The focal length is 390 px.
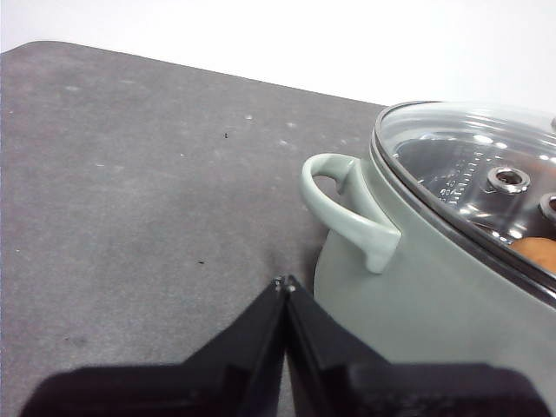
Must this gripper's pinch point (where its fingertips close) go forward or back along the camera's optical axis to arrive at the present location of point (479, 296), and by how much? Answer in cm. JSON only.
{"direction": "forward", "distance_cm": 3.1}

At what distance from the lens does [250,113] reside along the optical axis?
59.4 centimetres

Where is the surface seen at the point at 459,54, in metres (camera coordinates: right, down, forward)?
(0.324, -0.288, 0.737)

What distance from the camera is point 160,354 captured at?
0.804 ft

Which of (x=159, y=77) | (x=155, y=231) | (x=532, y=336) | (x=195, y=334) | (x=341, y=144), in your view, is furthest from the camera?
(x=159, y=77)

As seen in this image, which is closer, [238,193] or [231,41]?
[238,193]

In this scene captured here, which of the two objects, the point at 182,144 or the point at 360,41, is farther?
the point at 360,41

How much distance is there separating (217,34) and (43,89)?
0.313 meters

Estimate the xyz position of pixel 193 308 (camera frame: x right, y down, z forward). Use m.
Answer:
(-0.064, 0.070, 0.277)

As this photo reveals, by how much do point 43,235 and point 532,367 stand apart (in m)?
0.321

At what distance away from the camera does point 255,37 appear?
2.327 ft

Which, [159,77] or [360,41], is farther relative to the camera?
[360,41]

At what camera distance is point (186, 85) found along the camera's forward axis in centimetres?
63.6

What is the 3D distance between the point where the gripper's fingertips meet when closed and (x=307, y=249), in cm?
22.3

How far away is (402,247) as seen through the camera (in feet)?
0.615

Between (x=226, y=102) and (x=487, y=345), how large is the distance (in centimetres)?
52.8

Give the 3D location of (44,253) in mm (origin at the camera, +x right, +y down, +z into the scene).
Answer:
(-175, 32, 290)

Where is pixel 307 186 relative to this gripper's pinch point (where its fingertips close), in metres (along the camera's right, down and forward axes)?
(0.013, -0.039, 0.084)

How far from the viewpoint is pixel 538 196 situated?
30.8 cm

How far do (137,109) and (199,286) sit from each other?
322 mm

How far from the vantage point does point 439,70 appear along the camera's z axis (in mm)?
753

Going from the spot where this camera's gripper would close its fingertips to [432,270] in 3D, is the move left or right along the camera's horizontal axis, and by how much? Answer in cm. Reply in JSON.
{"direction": "right", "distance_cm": 6.6}

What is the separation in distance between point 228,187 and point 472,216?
0.757 feet

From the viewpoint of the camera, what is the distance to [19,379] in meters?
0.216

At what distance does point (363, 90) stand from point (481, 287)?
668 mm

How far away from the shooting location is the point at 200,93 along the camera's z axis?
62.2cm

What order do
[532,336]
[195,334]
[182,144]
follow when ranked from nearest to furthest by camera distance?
[532,336], [195,334], [182,144]
